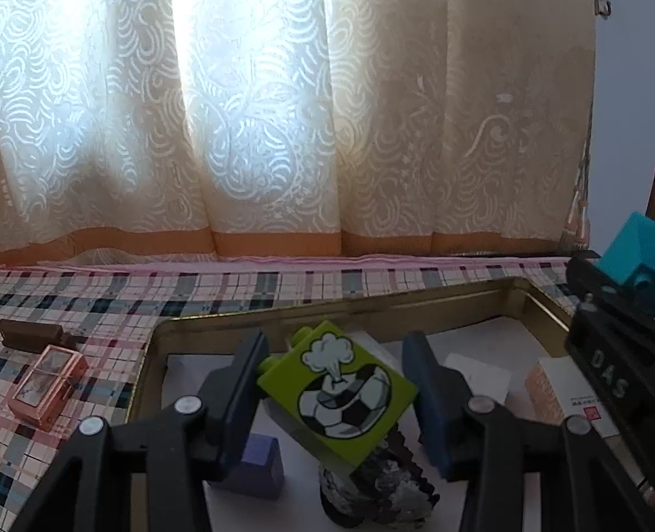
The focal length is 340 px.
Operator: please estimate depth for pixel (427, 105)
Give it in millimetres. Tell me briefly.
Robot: Pixel (427, 105) has a depth from the camera of 297 millimetres.
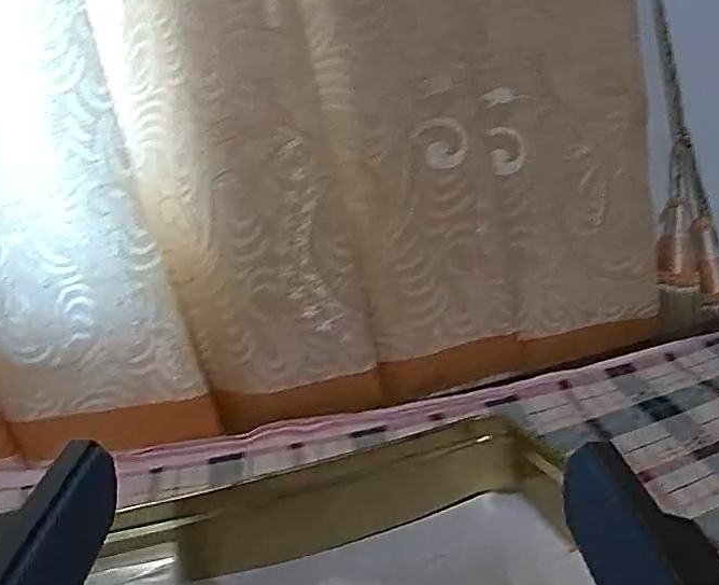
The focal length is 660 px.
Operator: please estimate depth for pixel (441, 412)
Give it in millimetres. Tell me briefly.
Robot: Pixel (441, 412) has a depth from the camera of 392 millimetres.
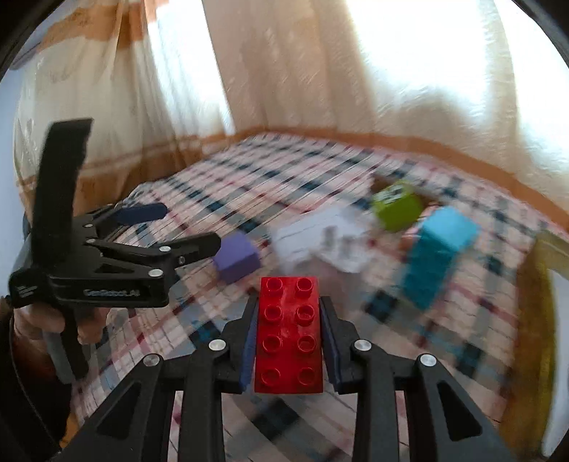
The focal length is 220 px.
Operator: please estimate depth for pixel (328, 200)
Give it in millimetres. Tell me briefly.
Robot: Pixel (328, 200) has a depth from the camera of 264 millimetres.
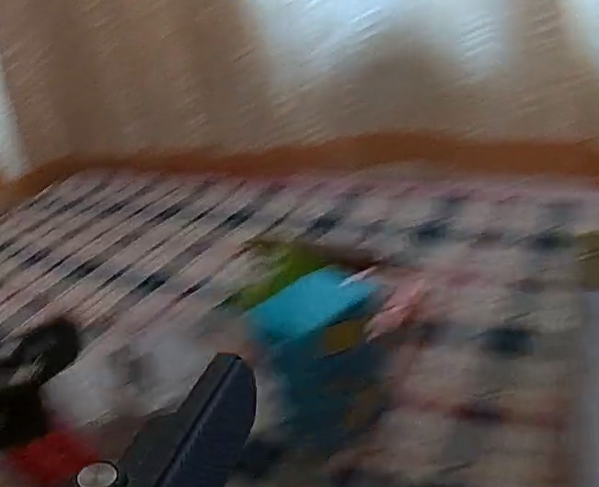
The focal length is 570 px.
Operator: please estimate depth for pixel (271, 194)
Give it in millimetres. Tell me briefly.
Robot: Pixel (271, 194) has a depth from the camera of 507 millimetres.
